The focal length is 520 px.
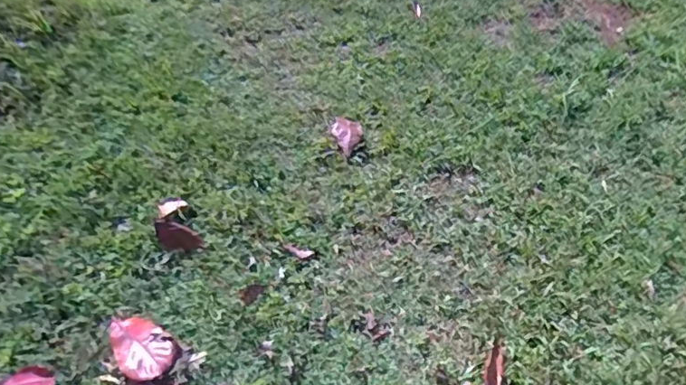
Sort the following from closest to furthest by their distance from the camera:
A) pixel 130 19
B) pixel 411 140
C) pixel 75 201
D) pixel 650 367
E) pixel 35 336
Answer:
pixel 650 367 < pixel 35 336 < pixel 75 201 < pixel 411 140 < pixel 130 19

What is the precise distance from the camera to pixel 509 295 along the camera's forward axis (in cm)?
135.5

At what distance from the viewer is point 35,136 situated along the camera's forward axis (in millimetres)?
1660

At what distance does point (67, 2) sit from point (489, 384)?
2113mm

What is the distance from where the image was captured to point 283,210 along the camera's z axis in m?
1.559

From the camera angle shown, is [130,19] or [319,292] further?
[130,19]

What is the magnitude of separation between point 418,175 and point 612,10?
1.191 metres

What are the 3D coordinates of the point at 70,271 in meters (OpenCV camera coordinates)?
(-0.711, 0.213, 1.414)

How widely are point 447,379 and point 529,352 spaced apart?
0.229m

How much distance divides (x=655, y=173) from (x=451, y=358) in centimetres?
88.4

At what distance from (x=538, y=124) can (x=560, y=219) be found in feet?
1.294

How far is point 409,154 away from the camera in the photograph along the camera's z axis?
5.549 feet

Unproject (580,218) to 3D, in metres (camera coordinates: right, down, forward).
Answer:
(0.699, 0.076, 1.466)

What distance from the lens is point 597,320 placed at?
128.3 cm

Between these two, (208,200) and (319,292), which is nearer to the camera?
(319,292)

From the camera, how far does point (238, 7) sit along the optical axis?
7.627ft

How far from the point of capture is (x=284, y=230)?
4.942 ft

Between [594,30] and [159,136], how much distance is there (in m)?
1.657

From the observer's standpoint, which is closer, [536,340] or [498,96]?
[536,340]

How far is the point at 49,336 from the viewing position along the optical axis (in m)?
1.318

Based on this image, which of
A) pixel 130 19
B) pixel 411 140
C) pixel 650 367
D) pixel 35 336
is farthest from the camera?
pixel 130 19

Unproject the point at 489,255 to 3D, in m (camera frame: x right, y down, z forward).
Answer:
(0.422, 0.181, 1.447)

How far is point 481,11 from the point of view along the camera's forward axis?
2.154m
